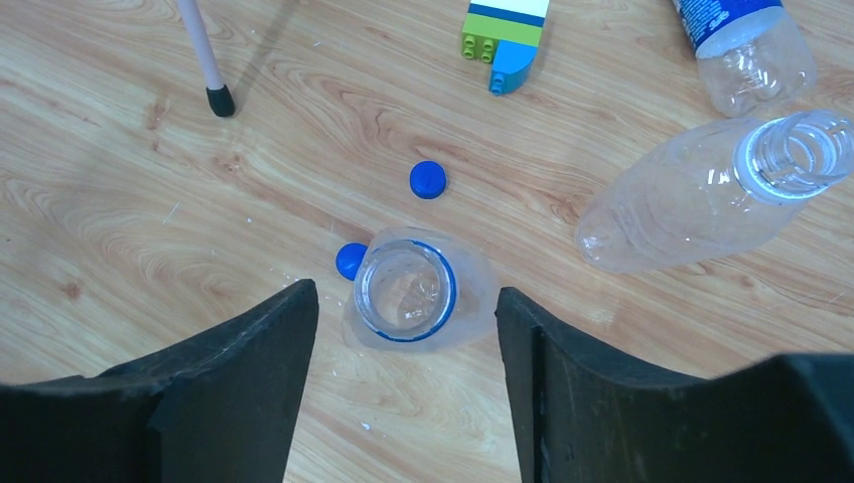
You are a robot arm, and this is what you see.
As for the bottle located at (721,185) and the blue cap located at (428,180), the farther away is the blue cap.
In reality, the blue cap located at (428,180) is 3 cm wide.
